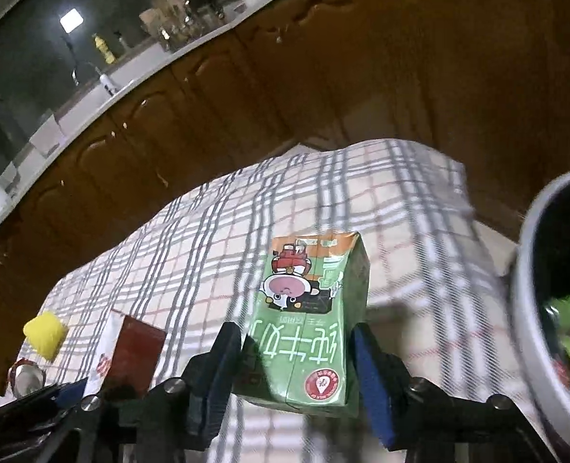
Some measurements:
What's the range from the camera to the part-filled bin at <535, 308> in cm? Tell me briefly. It's about 10.3 cm away.
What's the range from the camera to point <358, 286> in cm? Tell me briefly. It's about 13.5 cm away.
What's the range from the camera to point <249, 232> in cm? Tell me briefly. It's about 30.3 cm away.
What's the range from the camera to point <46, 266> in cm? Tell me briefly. It's about 122.8 cm away.
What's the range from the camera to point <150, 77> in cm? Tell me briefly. It's about 112.9 cm away.
